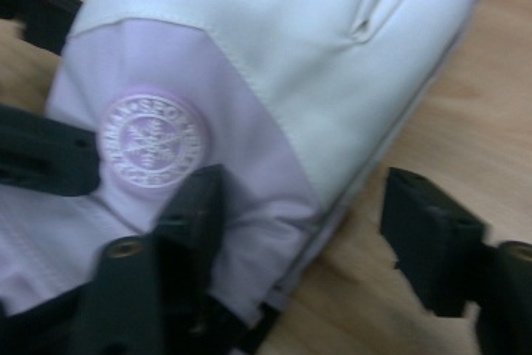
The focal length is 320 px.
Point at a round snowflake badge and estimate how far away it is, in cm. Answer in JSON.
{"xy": [151, 135], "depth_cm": 8.8}
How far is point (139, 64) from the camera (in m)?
0.08
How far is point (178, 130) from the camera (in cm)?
8.9
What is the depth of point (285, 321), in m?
0.11
